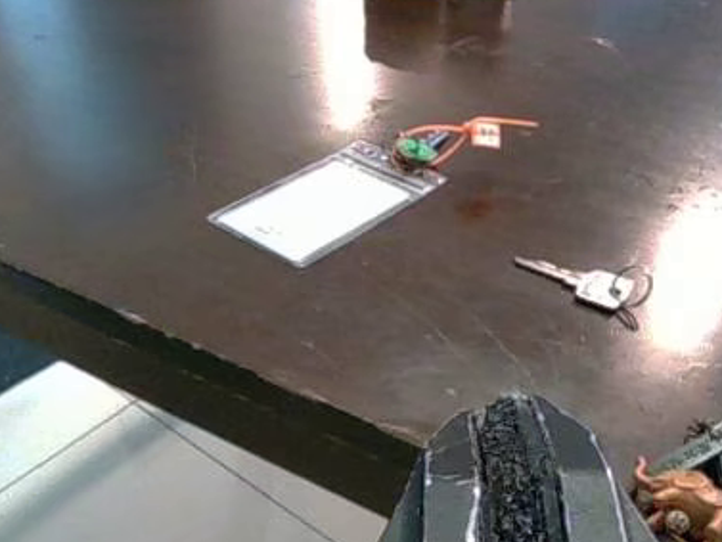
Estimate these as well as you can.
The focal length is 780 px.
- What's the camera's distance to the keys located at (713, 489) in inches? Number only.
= 8.8
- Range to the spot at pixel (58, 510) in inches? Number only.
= 42.5
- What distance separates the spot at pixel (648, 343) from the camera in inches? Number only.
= 11.8
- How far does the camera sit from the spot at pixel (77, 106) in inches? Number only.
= 18.9
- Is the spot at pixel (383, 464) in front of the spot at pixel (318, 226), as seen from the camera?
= Yes
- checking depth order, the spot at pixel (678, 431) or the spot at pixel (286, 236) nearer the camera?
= spot at pixel (678, 431)
